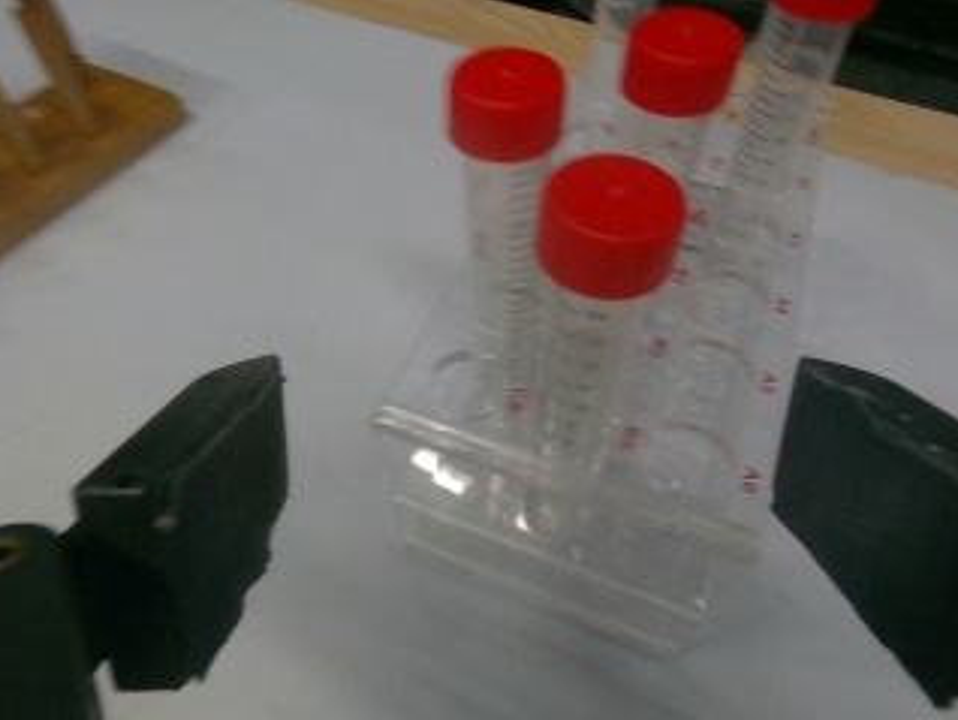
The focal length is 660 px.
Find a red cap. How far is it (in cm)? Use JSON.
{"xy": [610, 221], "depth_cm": 8.9}
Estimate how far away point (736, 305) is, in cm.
15.5
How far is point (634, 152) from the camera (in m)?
0.133
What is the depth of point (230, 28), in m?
0.386
